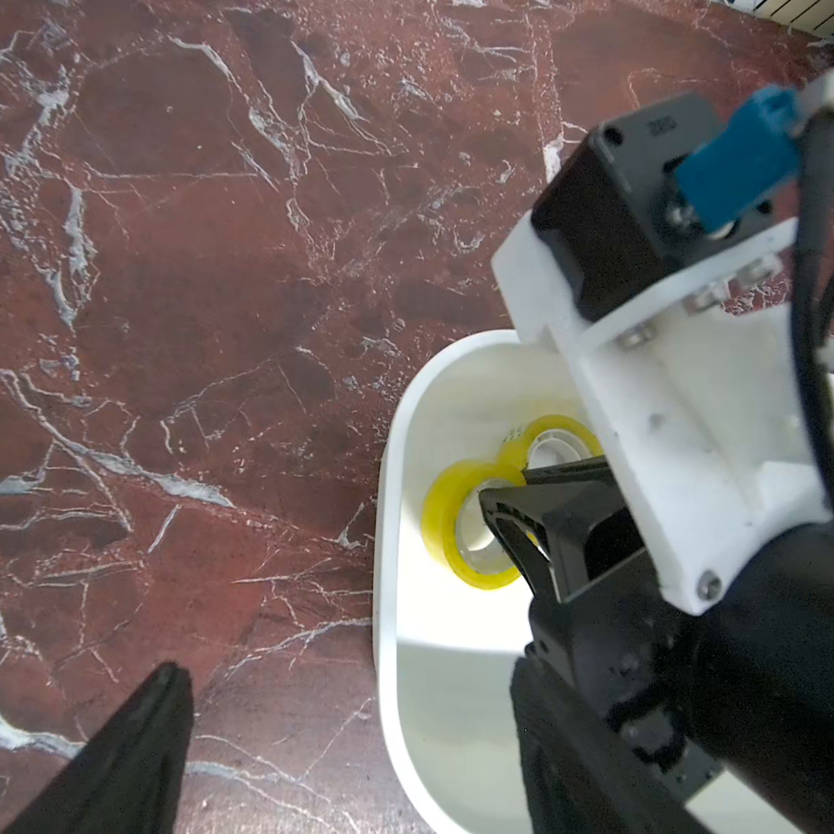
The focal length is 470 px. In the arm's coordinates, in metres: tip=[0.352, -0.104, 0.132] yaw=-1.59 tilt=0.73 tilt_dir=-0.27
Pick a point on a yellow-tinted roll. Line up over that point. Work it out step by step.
Yellow-tinted roll: at (474, 557)
Going straight down, the gripper lands at: (293, 601)
Offset right in the picture ≈ 0.077 m
Offset up in the picture ≈ 0.017 m
Picture right, in the arm's axes = (cos(yaw), sin(yaw)) = (cos(-1.59), sin(-1.59)) = (-0.019, -1.000)
Picture up, in the arm's axes = (-sin(yaw), cos(yaw)) = (1.000, -0.019)
Move = offset right × picture right + offset up × picture up = 0.077 × (-0.019, -1.000) + 0.017 × (1.000, -0.019) = (0.016, -0.077) m
Target = tip + move = (0.352, -0.104) + (0.016, -0.077) = (0.368, -0.181) m
Length of the move = √(0.016² + (-0.077)²) = 0.079 m
Lined up before moving (within 0.02 m)? 0.079 ≥ 0.02, so no
